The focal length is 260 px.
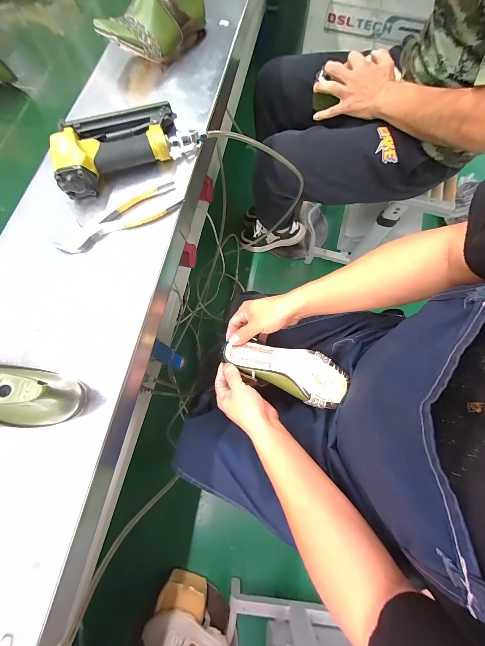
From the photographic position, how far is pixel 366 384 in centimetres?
33.1

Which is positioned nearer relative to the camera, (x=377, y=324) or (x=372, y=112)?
(x=377, y=324)

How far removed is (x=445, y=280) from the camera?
33.7cm

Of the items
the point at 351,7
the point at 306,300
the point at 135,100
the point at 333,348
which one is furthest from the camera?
the point at 351,7

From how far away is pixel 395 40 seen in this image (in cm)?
123.4

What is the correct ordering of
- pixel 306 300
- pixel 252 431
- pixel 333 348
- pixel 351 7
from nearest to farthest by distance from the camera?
pixel 252 431 → pixel 306 300 → pixel 333 348 → pixel 351 7

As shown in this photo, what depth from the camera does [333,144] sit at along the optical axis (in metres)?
0.647

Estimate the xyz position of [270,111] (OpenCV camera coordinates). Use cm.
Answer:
(8.4, -63.9, 77.1)

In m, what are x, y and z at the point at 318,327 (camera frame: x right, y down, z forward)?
(0.148, 0.010, 0.496)

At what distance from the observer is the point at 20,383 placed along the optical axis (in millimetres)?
232

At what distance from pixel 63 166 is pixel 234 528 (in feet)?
3.692

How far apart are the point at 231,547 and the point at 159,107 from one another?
123.0 cm

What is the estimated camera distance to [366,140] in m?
0.632

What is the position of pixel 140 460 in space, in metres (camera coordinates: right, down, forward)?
(-0.492, 0.663, 1.231)

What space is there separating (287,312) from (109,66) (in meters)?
0.584

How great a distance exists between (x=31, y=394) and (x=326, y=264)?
3.670ft

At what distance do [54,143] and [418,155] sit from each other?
735 mm

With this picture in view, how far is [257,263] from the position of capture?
1201 mm

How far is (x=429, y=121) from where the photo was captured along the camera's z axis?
485 millimetres

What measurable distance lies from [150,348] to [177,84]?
508mm

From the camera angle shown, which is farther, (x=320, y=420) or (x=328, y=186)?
(x=328, y=186)

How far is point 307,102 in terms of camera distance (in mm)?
744

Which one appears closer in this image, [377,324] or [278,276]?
[377,324]
